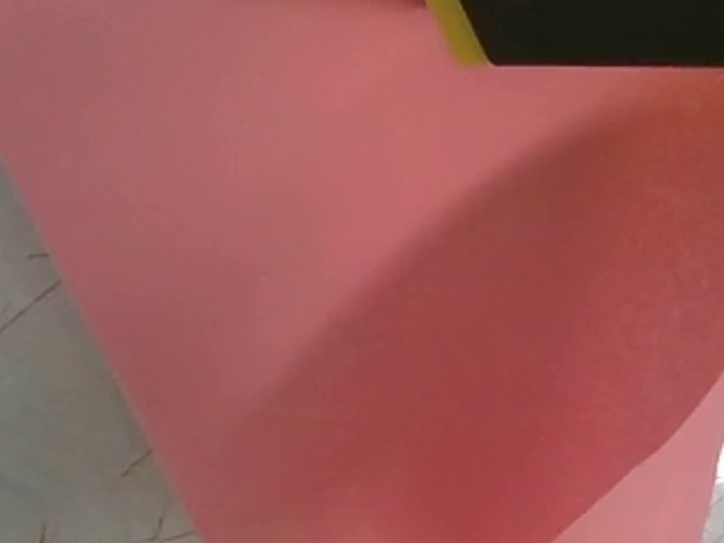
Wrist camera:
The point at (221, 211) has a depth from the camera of 12 cm.
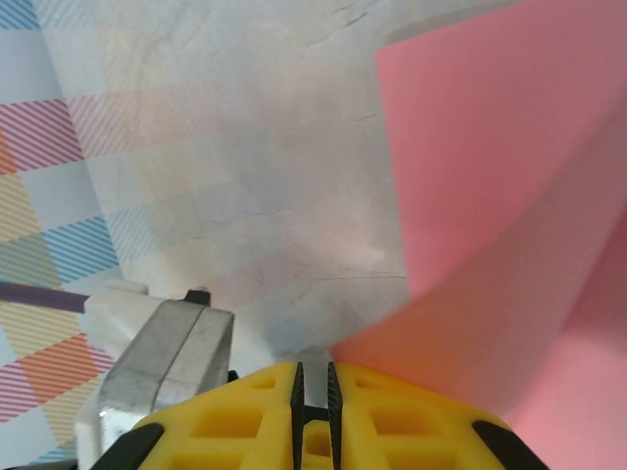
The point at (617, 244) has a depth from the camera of 8 cm.
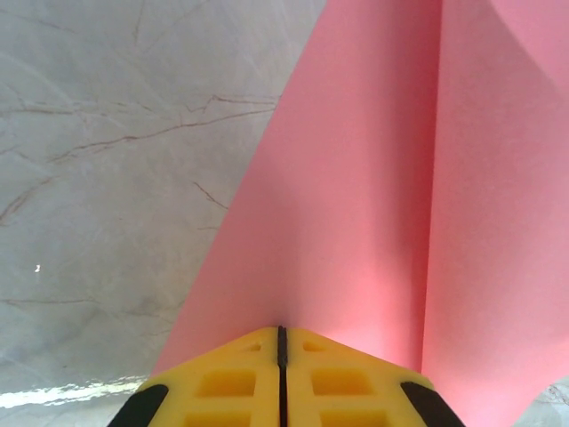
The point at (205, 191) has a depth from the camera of 7 cm.
